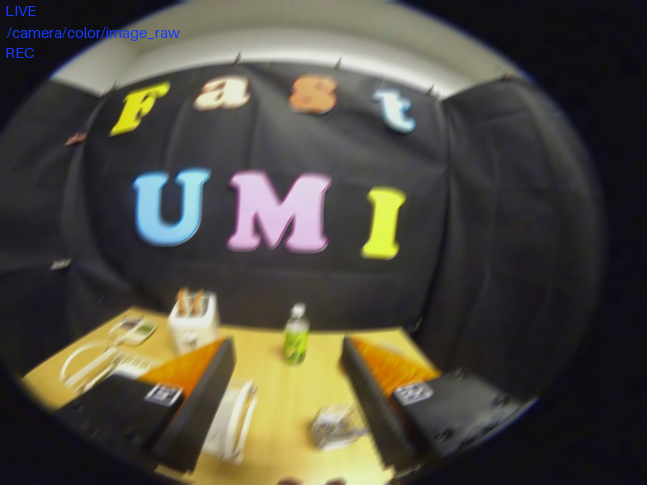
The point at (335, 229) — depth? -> It's roughly 30.8 in from the lens.
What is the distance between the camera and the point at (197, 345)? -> The point at (197, 345) sits about 16.6 in away.
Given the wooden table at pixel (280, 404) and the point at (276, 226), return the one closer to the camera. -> Should be the wooden table at pixel (280, 404).
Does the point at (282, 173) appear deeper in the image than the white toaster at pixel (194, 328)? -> yes
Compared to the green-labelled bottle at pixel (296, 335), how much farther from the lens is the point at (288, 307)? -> by 11.1 in
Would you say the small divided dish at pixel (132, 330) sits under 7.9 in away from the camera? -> no
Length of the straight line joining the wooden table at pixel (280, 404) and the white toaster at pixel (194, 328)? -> The distance is about 11.6 in.
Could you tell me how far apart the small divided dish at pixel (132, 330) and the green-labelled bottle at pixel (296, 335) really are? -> It comes to 22.5 in.
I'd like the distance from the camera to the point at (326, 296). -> 31.6 in from the camera.
